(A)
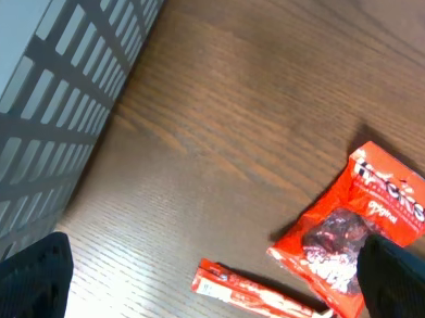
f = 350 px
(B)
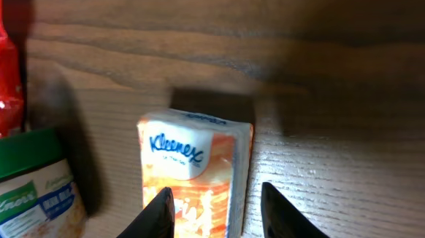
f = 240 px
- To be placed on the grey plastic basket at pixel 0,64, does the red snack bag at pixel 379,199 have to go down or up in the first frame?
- up
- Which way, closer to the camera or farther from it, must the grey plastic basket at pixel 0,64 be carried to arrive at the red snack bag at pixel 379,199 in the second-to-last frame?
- farther
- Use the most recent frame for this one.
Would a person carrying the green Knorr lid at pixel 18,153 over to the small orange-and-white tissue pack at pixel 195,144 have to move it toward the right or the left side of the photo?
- right
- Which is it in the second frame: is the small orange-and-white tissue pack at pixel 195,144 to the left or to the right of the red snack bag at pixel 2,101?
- right
